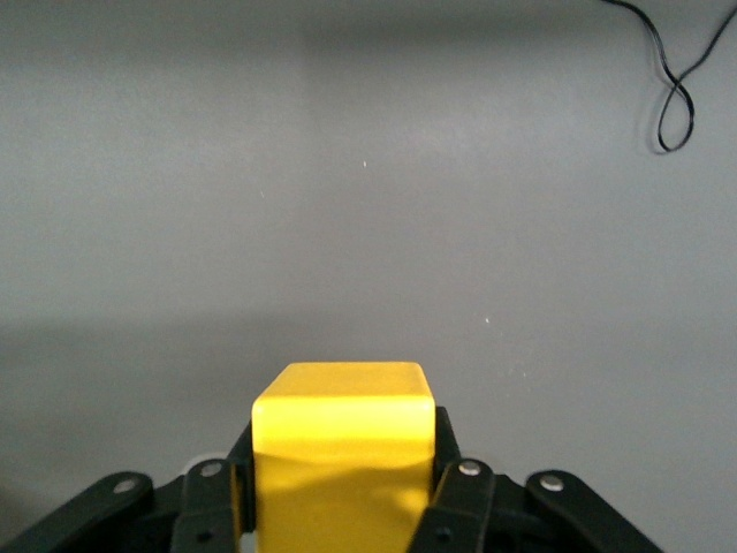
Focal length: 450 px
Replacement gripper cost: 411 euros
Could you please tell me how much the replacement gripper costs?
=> The replacement gripper costs 411 euros.
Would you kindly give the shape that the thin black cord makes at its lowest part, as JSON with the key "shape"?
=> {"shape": "loop"}
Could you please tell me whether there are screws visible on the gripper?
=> Yes, there are.
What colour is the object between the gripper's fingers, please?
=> The object between the gripper's fingers is yellow.
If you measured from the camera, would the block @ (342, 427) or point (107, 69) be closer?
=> block @ (342, 427)
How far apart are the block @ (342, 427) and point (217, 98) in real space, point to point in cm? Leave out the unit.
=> 47.1
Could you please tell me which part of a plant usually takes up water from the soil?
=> A plant usually takes up water from the soil through its roots.
